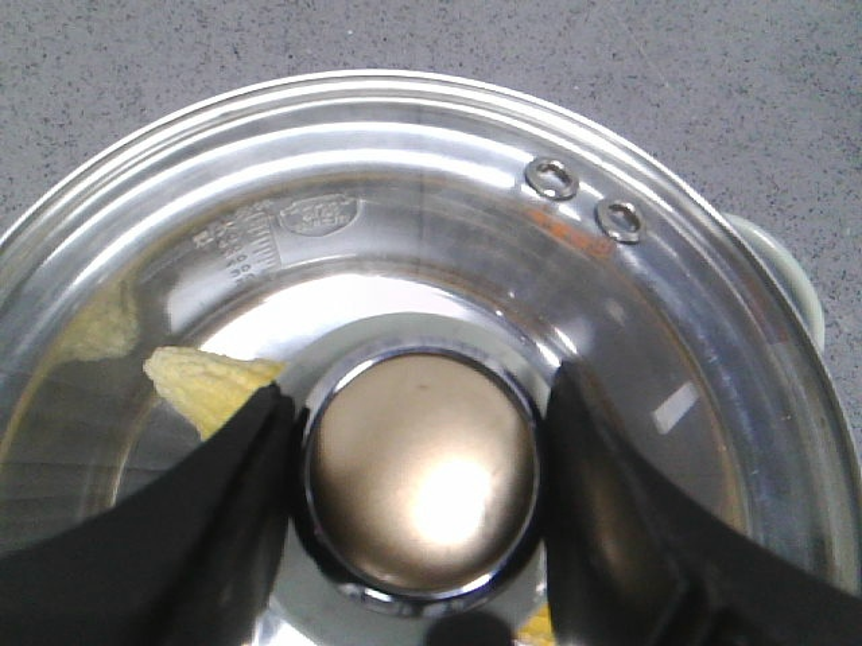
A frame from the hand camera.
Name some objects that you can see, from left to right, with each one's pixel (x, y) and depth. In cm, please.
yellow corn snack: [206, 389]; 22.1 cm
stainless steel bowl: [305, 222]; 22.6 cm

